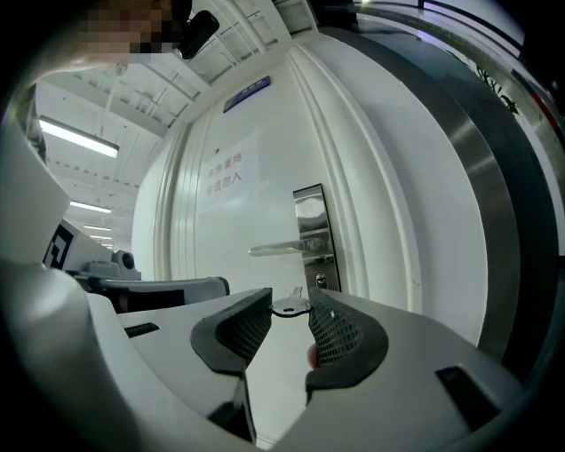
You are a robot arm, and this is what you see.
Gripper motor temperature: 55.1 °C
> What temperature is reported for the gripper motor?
The reported gripper motor temperature is 55.1 °C.
> Estimate the real-world distance between the spot at pixel x=346, y=302 and the keyhole at x=321, y=281. (Unit: cm) Just the number.
18.4
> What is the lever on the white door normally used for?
It is normally used to open and close the door.
> what is distance of the spot at pixel x=299, y=115 to the camera
(Unit: cm) Just the number.
33.9
> What's the camera depth reading for the spot at pixel x=179, y=160 in cm? Just the number.
67.6
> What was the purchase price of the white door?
The photo cannot reveal that.
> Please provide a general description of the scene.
A wide-angle view shows a gripper with dark, textured fingertips holding a small metallic object in front of a white door. The door has a lever handle on a metal backplate, a paper sign with red characters and a blue sign near its top. Bright linear lights hang from a white ceiling on the left.
> How far does the keyhole at x=321, y=281 lie from the point of view of this shot in cm? Just the number.
24.6
